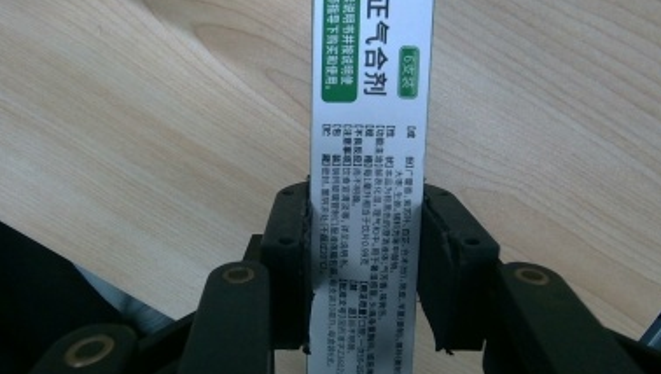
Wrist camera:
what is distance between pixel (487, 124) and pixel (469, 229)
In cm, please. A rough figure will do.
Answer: 12 centimetres.
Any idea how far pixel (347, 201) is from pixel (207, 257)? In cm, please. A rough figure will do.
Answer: 12 centimetres.
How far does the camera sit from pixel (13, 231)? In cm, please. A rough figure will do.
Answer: 25 centimetres.
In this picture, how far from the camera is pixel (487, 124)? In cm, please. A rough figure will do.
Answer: 18 centimetres.
